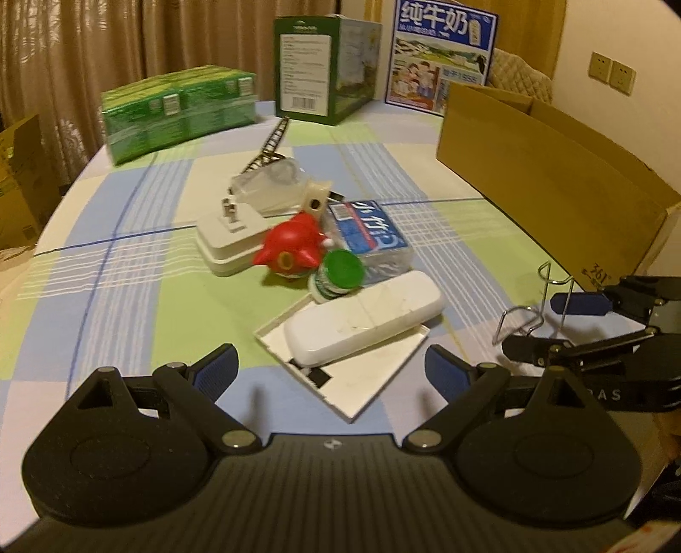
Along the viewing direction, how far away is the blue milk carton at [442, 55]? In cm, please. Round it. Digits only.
54
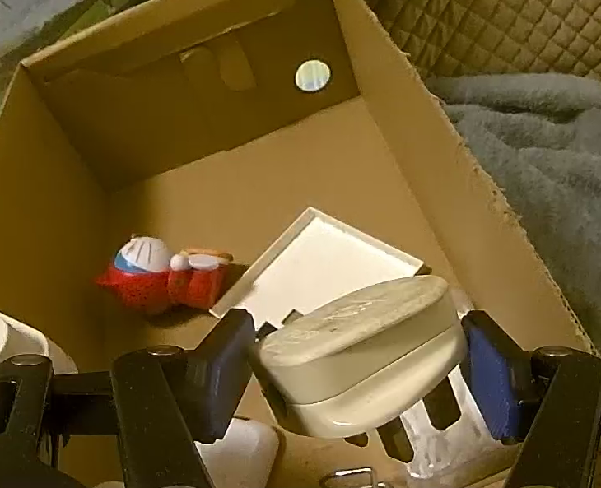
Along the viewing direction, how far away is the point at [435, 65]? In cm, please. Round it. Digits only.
70
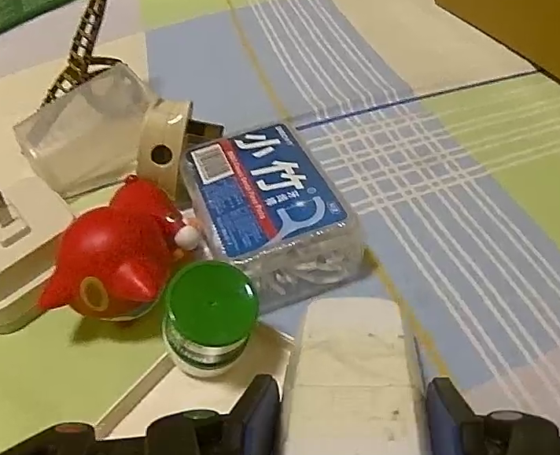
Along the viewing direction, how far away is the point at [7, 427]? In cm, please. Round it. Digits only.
20
